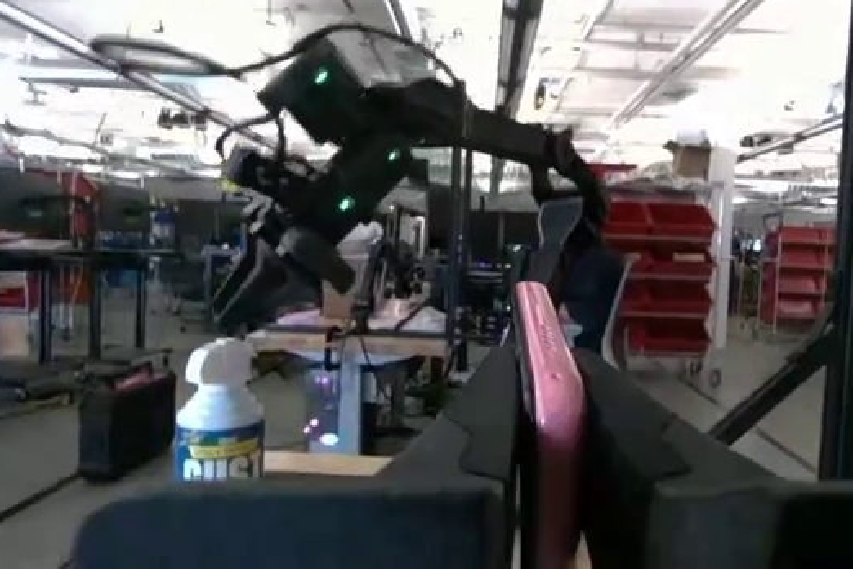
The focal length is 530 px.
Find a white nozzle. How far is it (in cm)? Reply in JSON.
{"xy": [221, 358], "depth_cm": 42.0}
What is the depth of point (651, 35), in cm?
427.4
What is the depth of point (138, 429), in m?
2.458
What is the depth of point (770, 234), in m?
5.174
